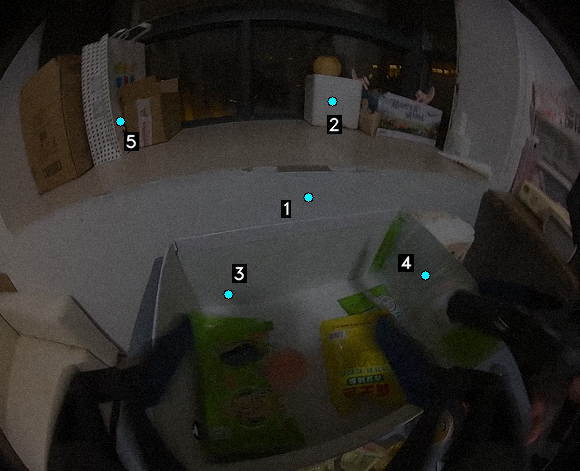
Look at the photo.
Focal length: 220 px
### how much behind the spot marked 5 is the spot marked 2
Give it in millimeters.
From the camera, the spot marked 2 is more distant than the spot marked 5 by 160 mm.

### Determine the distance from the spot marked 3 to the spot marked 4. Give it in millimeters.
The estimated distance from the spot marked 4 to the spot marked 3 is 249 mm.

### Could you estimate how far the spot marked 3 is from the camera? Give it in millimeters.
The spot marked 3 lies at roughly 272 mm from the camera.

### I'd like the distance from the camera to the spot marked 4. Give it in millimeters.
From the lens, the spot marked 4 is about 239 mm away.

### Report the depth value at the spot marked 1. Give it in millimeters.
The distance from the camera to the spot marked 1 is 374 mm.

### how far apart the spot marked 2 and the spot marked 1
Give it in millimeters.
The Euclidean distance from the spot marked 2 to the spot marked 1 measures 443 mm.

